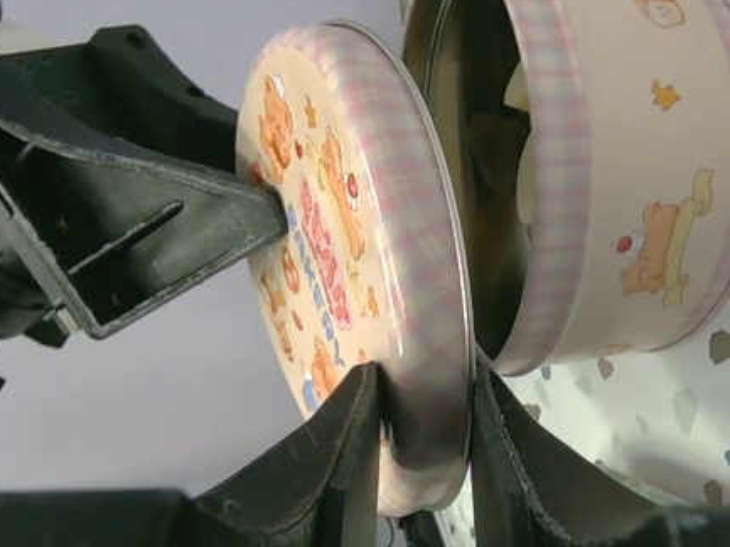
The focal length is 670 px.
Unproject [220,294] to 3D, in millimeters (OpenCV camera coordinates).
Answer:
(-137, 21, 652)

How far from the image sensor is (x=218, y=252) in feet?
0.687

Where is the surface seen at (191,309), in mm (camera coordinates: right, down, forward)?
(-165, 35, 655)

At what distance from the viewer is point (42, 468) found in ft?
2.417

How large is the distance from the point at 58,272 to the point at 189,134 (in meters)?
0.067

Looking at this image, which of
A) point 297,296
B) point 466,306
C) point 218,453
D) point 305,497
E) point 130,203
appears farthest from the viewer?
point 218,453

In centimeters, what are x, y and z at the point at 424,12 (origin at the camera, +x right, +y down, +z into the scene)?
(2.1, -9.2, 23.7)

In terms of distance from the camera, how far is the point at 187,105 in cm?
24.9

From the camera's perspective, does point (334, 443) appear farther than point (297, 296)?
No

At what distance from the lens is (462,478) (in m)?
0.144

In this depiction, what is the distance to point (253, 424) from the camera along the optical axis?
2.531ft

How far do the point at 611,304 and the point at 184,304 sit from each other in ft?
1.757

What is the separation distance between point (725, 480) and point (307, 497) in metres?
0.164

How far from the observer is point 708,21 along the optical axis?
16.4 cm

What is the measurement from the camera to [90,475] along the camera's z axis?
0.759 meters

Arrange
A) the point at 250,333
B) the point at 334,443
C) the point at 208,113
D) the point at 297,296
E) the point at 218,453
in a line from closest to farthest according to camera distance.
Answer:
1. the point at 334,443
2. the point at 297,296
3. the point at 208,113
4. the point at 250,333
5. the point at 218,453

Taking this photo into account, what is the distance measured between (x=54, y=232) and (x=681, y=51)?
0.196 metres

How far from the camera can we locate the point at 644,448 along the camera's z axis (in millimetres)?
227

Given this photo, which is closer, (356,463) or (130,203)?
(356,463)

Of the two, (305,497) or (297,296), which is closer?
(305,497)

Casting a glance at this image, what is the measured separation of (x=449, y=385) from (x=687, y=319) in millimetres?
97

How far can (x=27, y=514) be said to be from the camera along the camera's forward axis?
3.5 cm

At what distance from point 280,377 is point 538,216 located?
2.010 feet
